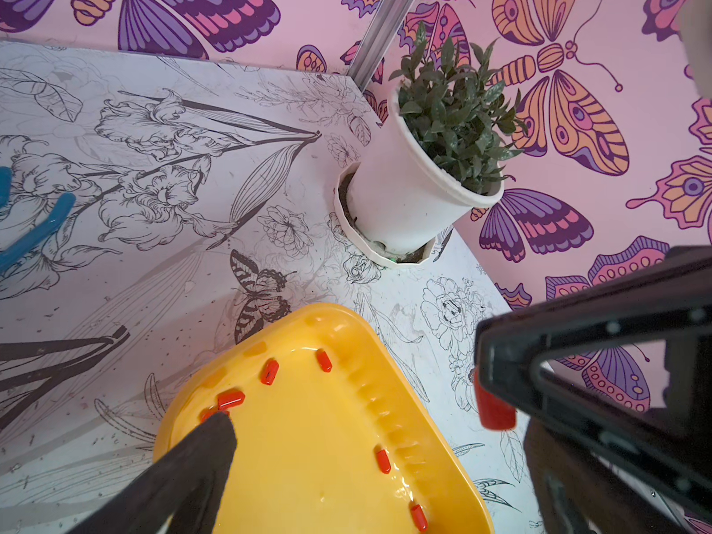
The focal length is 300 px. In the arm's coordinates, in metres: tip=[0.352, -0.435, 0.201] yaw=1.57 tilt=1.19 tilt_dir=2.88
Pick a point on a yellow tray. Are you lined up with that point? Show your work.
Yellow tray: pixel (314, 453)
Going straight down, the gripper lands at: (245, 472)
Offset right in the image ≈ 0.052 m
Offset up in the image ≈ 0.014 m
Image right, in the arm's axes = (cos(yaw), sin(yaw)) = (cos(1.57), sin(1.57)) = (0.001, 1.000)
Image up, in the arm's axes = (-sin(yaw), cos(yaw)) = (-1.000, 0.001)
Move = offset right × image right + offset up × image up = 0.052 × (0.001, 1.000) + 0.014 × (-1.000, 0.001) = (-0.014, 0.052) m
Target = tip + move = (0.352, -0.435) + (-0.014, 0.052) = (0.338, -0.383) m
Length of the move = √((-0.014)² + 0.052²) = 0.054 m
Lined up (within 0.02 m)? 0.054 ≥ 0.02, so no
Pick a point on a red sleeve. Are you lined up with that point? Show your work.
Red sleeve: pixel (495, 409)
Going straight down, the gripper lands at: (245, 472)
Offset right in the image ≈ 0.021 m
Offset up in the image ≈ 0.004 m
Image right, in the arm's axes = (cos(yaw), sin(yaw)) = (cos(1.57), sin(1.57)) = (0.001, 1.000)
Image up, in the arm's axes = (-sin(yaw), cos(yaw)) = (-1.000, 0.001)
Move = offset right × image right + offset up × image up = 0.021 × (0.001, 1.000) + 0.004 × (-1.000, 0.001) = (-0.004, 0.021) m
Target = tip + move = (0.352, -0.435) + (-0.004, 0.021) = (0.348, -0.414) m
Length of the move = √((-0.004)² + 0.021²) = 0.021 m
Lined up (within 0.02 m)? 0.021 ≥ 0.02, so no
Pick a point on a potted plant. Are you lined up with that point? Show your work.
Potted plant: pixel (450, 110)
Going straight down, the gripper lands at: (245, 472)
Offset right in the image ≈ 0.083 m
Offset up in the image ≈ 0.274 m
Image right, in the arm's axes = (cos(yaw), sin(yaw)) = (cos(1.57), sin(1.57)) = (0.001, 1.000)
Image up, in the arm's axes = (-sin(yaw), cos(yaw)) = (-1.000, 0.001)
Move = offset right × image right + offset up × image up = 0.083 × (0.001, 1.000) + 0.274 × (-1.000, 0.001) = (-0.274, 0.083) m
Target = tip + move = (0.352, -0.435) + (-0.274, 0.083) = (0.078, -0.352) m
Length of the move = √((-0.274)² + 0.083²) = 0.286 m
Lined up (within 0.02 m)? 0.286 ≥ 0.02, so no
